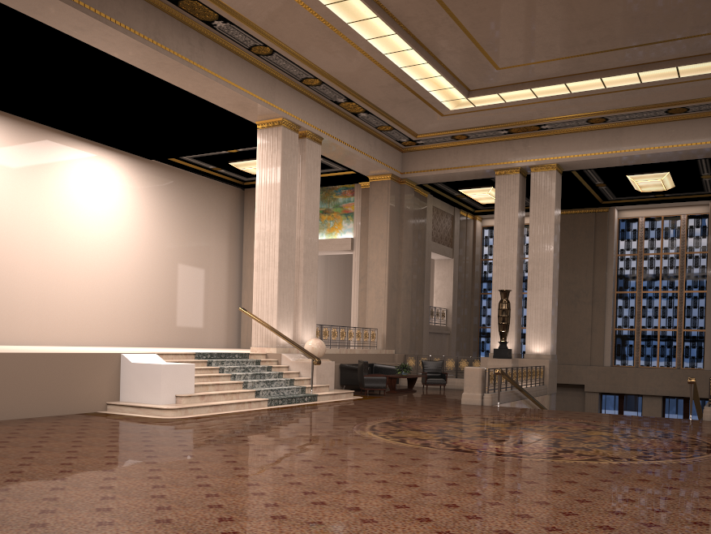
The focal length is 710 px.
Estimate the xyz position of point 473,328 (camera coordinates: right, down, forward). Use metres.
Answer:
(4.62, 2.40, 27.86)

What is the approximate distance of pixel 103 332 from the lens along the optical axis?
62.5 feet

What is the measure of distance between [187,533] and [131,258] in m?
16.7

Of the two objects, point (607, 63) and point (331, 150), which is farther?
point (331, 150)

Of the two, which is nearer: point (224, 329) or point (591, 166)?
point (591, 166)

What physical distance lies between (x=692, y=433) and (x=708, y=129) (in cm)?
1025

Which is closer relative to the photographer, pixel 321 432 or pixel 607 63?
pixel 321 432

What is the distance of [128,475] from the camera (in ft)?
20.2

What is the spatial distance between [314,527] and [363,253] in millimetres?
18411

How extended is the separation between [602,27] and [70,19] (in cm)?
968

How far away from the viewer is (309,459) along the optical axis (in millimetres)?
7325

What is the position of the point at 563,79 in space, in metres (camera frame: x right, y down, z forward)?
(4.74, -4.21, 16.96)

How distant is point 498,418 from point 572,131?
34.0ft

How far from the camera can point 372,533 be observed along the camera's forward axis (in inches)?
176

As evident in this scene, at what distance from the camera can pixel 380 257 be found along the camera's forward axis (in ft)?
71.4

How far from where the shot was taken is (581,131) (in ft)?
65.2

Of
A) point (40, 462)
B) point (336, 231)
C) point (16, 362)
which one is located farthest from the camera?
point (336, 231)

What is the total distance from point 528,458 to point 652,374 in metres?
18.3

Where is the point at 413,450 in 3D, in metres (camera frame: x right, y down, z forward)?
(0.68, 2.15, 8.24)

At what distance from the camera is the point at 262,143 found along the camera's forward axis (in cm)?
1710

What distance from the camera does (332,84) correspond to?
17.2 m

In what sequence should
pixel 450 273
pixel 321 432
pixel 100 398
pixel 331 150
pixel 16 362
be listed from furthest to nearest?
pixel 450 273
pixel 331 150
pixel 100 398
pixel 16 362
pixel 321 432

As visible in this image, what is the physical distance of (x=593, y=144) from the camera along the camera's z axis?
19.7 metres
